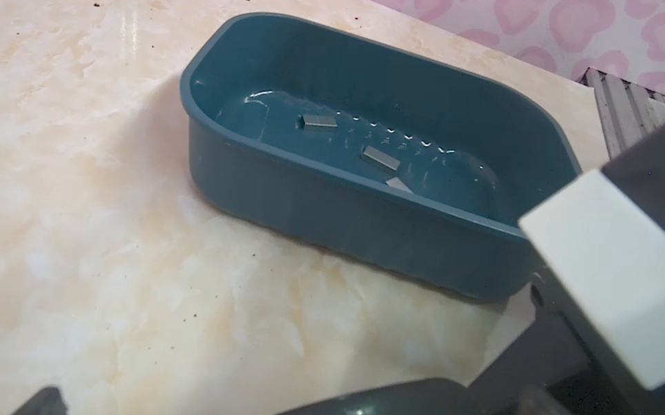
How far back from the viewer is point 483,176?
0.37m

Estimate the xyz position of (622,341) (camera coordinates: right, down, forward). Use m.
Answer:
(0.049, 0.021, 0.088)

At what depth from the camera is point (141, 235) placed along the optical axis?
0.25 m

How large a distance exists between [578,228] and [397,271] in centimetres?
19.3

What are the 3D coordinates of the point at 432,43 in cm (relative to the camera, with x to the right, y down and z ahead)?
(11.8, -18.7, 55.6)

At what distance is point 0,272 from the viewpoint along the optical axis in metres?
0.21

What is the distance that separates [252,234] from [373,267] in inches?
2.94

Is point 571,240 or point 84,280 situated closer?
point 571,240

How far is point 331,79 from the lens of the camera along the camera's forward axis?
0.36 metres

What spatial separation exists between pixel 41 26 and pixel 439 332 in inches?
15.08

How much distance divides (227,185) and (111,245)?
6.9cm

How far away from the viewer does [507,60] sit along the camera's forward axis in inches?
22.74

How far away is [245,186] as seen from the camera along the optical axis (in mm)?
252

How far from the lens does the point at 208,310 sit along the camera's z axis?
23.6cm

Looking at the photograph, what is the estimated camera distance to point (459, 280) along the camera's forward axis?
10.78 inches

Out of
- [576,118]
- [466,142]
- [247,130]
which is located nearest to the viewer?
[247,130]

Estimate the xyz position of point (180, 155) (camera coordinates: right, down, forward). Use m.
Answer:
(-0.105, -0.034, 0.305)

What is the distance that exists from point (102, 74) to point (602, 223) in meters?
0.35

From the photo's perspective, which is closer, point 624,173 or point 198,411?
point 624,173

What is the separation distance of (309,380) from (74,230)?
14.5 centimetres

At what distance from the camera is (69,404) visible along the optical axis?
0.19 meters

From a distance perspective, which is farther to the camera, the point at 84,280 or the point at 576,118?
the point at 576,118

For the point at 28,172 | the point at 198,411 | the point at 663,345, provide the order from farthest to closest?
the point at 28,172 → the point at 198,411 → the point at 663,345
